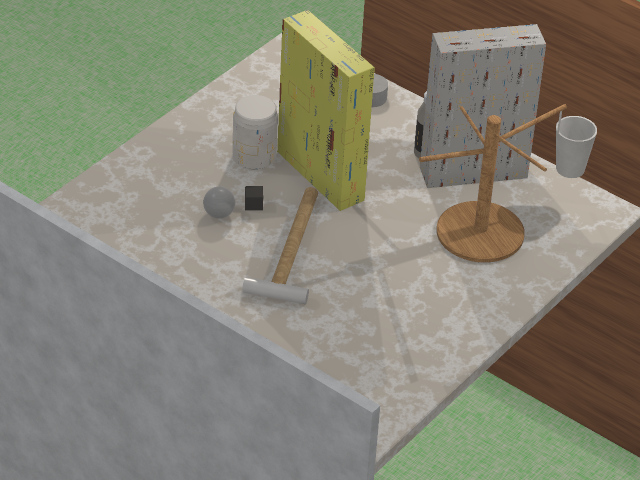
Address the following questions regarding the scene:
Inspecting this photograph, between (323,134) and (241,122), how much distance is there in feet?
0.536

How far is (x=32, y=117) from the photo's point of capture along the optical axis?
18.075 ft

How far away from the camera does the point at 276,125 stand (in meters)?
3.947

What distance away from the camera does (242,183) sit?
12.980ft

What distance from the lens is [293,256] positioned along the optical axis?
3.786m

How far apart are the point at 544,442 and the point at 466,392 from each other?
0.217 m

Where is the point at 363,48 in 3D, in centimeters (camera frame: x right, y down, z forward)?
(9.1, -40.3, 461.7)

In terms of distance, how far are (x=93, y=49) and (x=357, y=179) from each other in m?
1.998

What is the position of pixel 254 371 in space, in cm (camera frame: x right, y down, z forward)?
(-10.4, 20.8, 347.9)

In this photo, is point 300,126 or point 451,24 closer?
point 300,126

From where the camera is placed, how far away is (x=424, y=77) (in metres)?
4.545

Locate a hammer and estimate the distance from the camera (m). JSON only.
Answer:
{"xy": [286, 259], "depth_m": 3.771}

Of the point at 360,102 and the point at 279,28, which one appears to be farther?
the point at 279,28

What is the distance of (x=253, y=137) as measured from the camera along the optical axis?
3.931 meters

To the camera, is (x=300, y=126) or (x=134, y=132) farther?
(x=134, y=132)

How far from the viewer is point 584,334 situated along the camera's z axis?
463.7 cm

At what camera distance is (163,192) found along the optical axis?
3.928 metres

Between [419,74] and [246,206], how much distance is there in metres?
0.789
